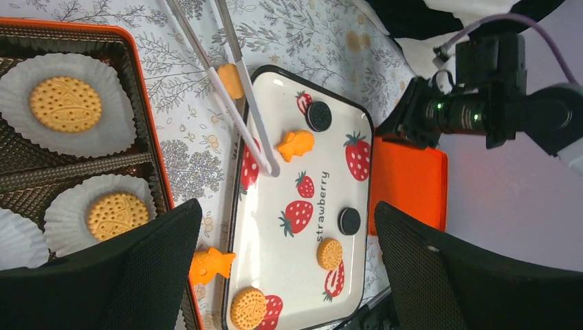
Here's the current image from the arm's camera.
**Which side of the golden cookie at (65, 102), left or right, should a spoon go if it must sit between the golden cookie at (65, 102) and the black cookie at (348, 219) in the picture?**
right

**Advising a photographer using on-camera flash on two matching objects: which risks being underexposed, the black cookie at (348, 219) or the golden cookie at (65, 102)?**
the black cookie

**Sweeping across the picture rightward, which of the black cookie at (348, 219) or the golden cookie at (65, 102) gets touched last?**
the black cookie

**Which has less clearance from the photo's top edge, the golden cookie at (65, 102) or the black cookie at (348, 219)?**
the golden cookie

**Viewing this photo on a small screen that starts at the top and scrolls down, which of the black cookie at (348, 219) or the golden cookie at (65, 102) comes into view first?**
the golden cookie

